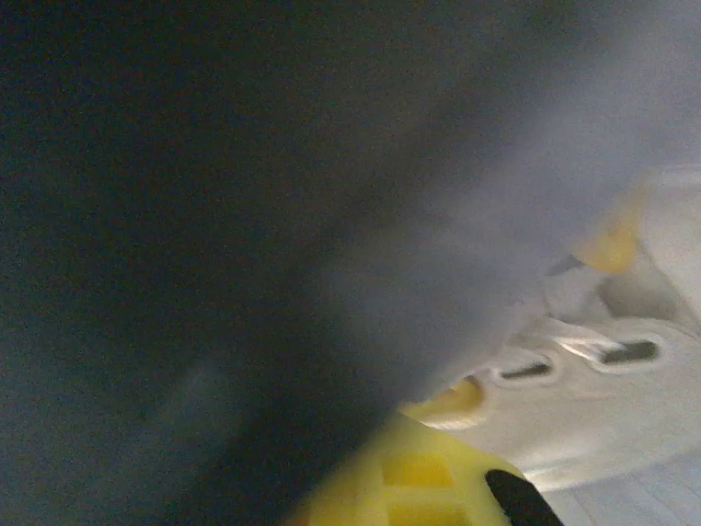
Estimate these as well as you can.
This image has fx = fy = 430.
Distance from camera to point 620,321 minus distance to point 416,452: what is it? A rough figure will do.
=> ~7cm
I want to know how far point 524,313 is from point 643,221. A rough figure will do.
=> ~5cm
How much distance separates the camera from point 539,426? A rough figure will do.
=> ~14cm
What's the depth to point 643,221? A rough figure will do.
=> ~15cm
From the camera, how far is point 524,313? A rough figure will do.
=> ~14cm
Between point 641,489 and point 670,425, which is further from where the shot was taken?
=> point 641,489
